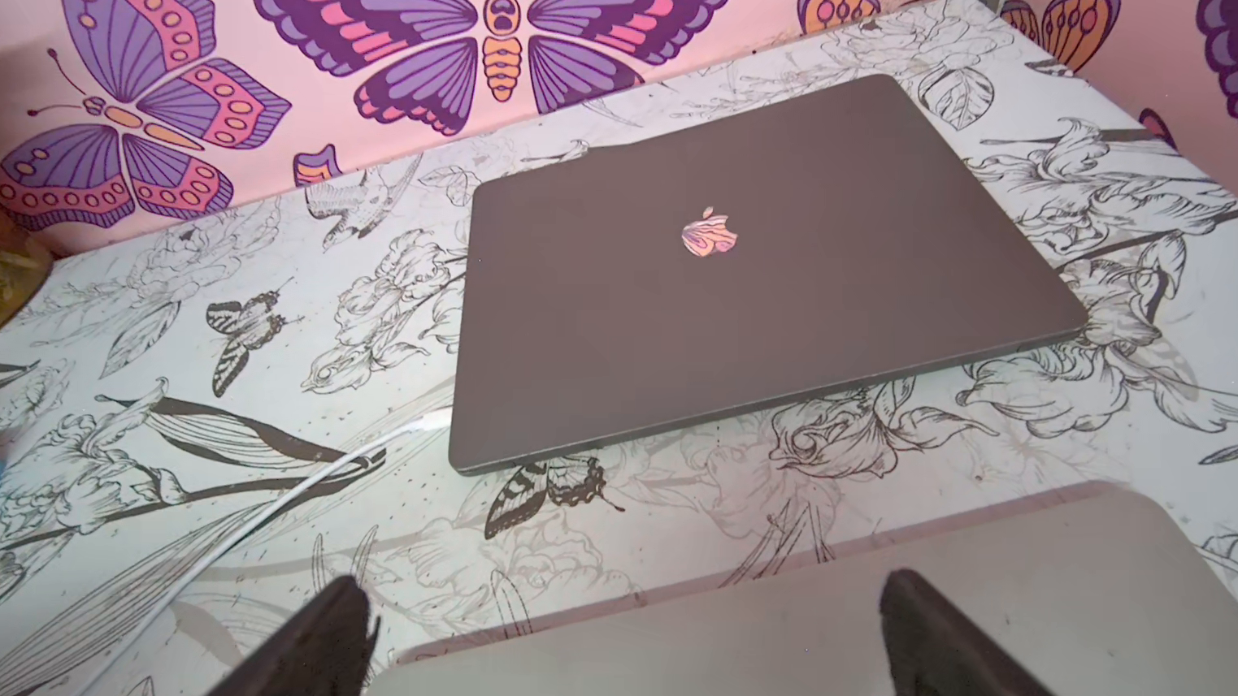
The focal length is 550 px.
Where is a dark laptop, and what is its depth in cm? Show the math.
Pixel: (767, 257)
Endpoints: (460, 324), (994, 202)
Size in pixels = √((994 − 460)² + (324 − 202)²) = 548 px
True size ≈ 30.3 cm
Depth = focal length × true size ÷ size in pixels = 550 × 30.3 ÷ 548 = 30.4 cm
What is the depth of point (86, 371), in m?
0.402
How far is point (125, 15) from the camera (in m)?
0.421
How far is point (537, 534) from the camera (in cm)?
25.3
